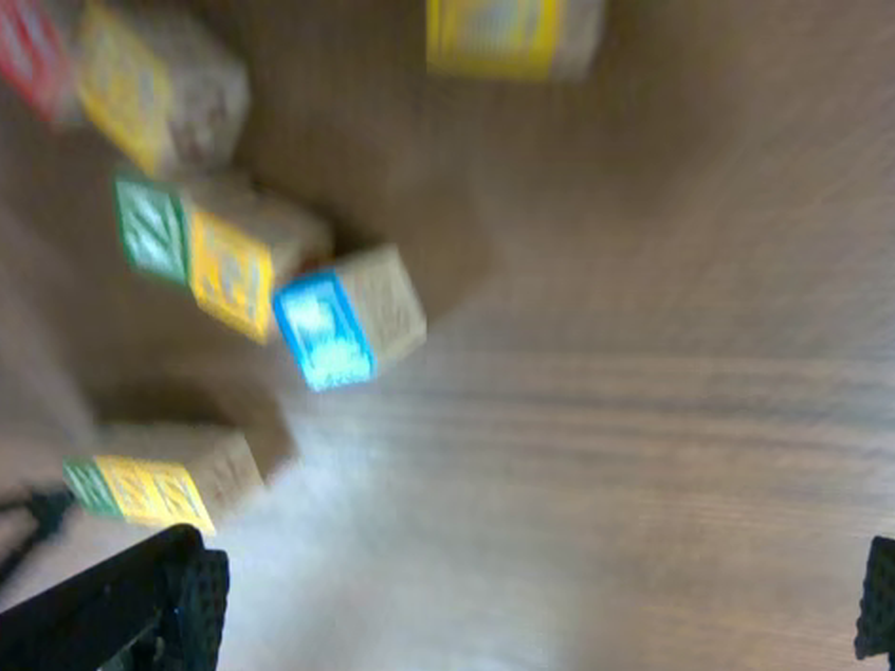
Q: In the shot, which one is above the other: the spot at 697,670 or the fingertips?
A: the fingertips
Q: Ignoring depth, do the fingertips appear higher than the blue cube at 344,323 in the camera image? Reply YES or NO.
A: NO
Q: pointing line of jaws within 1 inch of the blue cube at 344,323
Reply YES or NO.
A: NO
